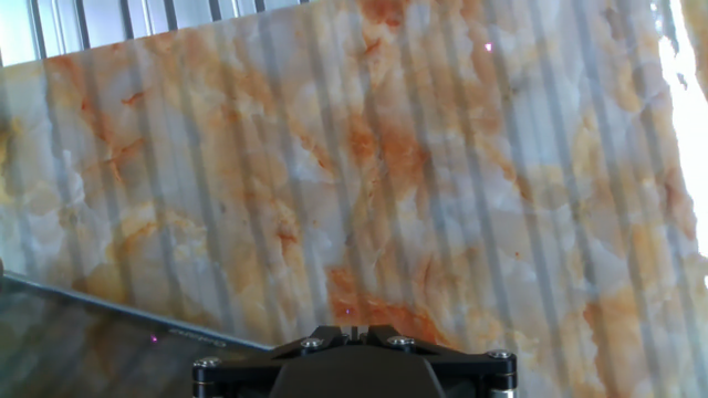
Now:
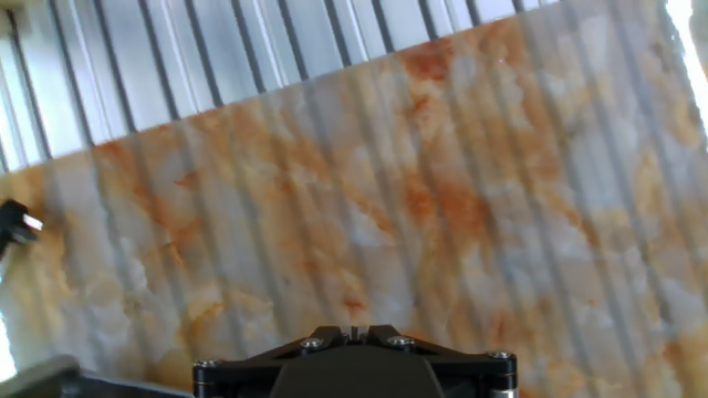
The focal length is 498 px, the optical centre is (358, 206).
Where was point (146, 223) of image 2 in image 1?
[89, 138]
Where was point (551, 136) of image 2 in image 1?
[496, 90]
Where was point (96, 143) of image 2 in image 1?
[49, 55]
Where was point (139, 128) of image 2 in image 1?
[93, 45]
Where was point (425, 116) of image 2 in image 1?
[376, 59]
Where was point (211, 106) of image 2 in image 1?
[166, 29]
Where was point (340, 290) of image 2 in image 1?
[275, 222]
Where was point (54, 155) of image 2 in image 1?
[5, 63]
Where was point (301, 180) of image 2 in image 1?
[247, 110]
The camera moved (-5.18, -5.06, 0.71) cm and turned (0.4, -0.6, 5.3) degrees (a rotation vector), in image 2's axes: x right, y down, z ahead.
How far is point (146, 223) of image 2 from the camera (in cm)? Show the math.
In image 1: (89, 138)
Lens distortion: small
Without the rotation = (89, 138) rotated by (-0.4, 0.6, -5.3) degrees = (91, 167)
Shift in y = 167 - 223 = -56 px
Pixels from centre = 167 - 206 = -39 px
Depth = (focal length * move down - pixels from centre * move ahead) / shift = (498 * (-5.06) - (-39) * 0.71) / (-56) = (-2519.88 - (-27.69)) / (-56) = -2492.19 / (-56) = 44.5 cm
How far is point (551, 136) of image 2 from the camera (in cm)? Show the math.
In image 1: (496, 90)
Lens distortion: small
Without the rotation = (496, 90) rotated by (-0.4, 0.6, -5.3) degrees = (490, 81)
Shift in x = 490 - 551 = -61 px
Pixels from centre = 490 - 358 = 132 px
Depth = (focal length * move right - pixels from centre * move ahead) / shift = (498 * (-5.18) - 132 * 0.71) / (-61) = (-2579.64 - 93.72) / (-61) = -2673.36 / (-61) = 43.8 cm
